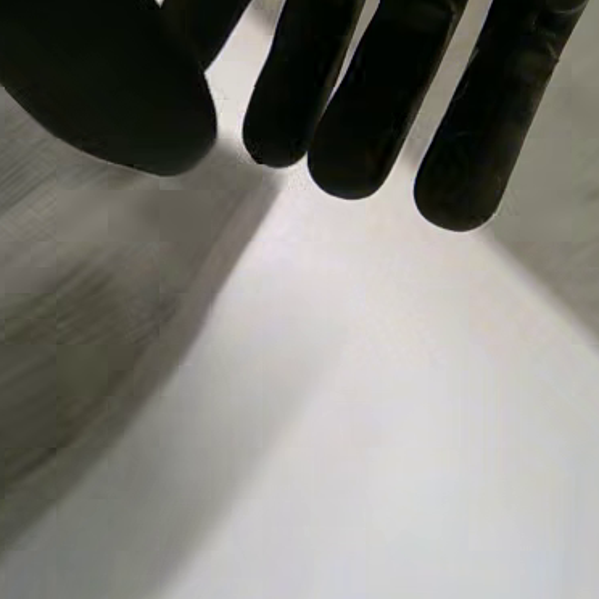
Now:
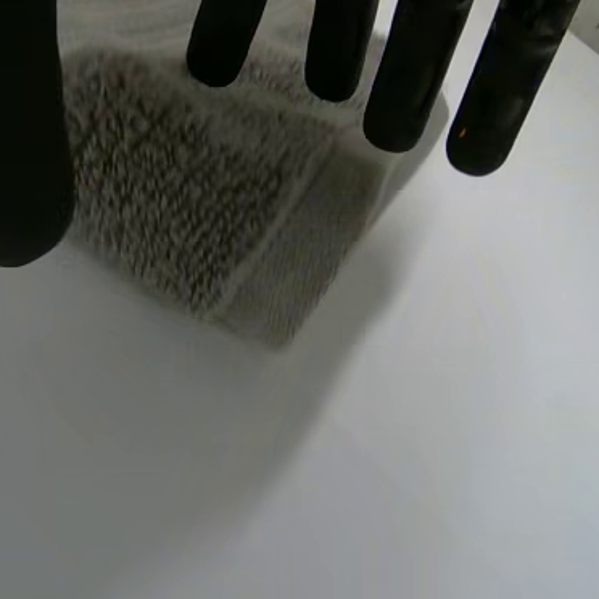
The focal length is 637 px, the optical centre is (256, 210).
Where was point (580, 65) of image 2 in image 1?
[509, 273]
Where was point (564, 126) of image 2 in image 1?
[485, 339]
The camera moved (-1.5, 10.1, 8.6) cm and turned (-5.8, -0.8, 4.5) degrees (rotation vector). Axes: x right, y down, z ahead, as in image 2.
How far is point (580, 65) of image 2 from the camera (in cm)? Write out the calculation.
Match in image 1: (509, 273)
Lens distortion: small
With the camera's turn undone = (509, 273) rotated by (5.8, 0.8, -4.5) degrees = (520, 188)
Shift in y = 188 - 65 = 123 px
Pixels from centre = 188 - 210 = -22 px
Depth = (focal length · move down - pixels from centre · move ahead) / shift = (637 · 10.1 - (-22) · 8.6) / 123 = (6433.7 - (-189.2)) / 123 = 6622.9 / 123 = 53.8 cm
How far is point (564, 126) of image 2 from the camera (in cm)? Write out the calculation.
Match in image 1: (485, 339)
Lens distortion: small
With the camera's turn undone = (485, 339) rotated by (5.8, 0.8, -4.5) degrees = (499, 255)
Shift in y = 255 - 126 = 129 px
Pixels from centre = 255 - 210 = 45 px
Depth = (focal length · move down - pixels from centre · move ahead) / shift = (637 · 10.1 - 45 · 8.6) / 129 = (6433.7 - 387) / 129 = 6046.7 / 129 = 46.9 cm
